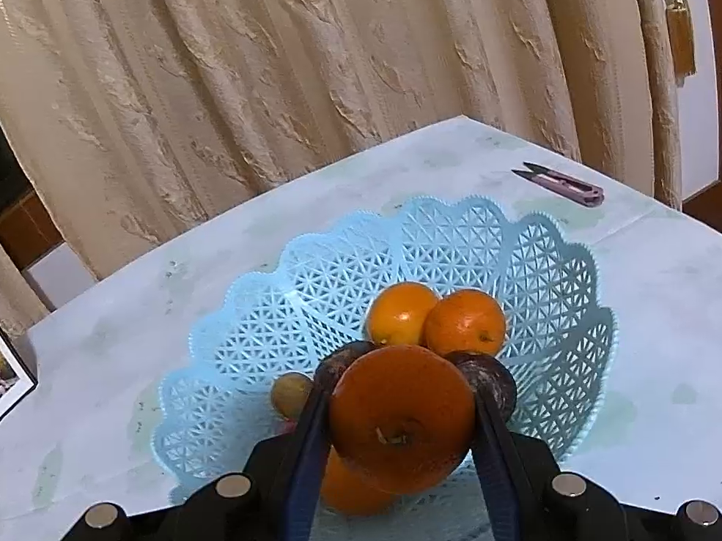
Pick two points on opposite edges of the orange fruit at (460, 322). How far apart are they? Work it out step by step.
True size ≈ 3.7 cm
Opposite edges: (426, 322), (505, 322)
Size in pixels = 505 - 426 = 79 px
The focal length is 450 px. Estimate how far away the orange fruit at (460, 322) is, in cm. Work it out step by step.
Distance from the camera = focal length * true size / size in pixels = 450 * 3.7 / 79 = 21.1 cm
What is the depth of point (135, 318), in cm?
40.0
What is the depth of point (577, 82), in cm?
74.6
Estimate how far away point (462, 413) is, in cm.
10.5
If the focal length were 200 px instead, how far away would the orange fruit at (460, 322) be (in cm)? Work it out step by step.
Distance from the camera = focal length * true size / size in pixels = 200 * 3.7 / 79 = 9.4 cm
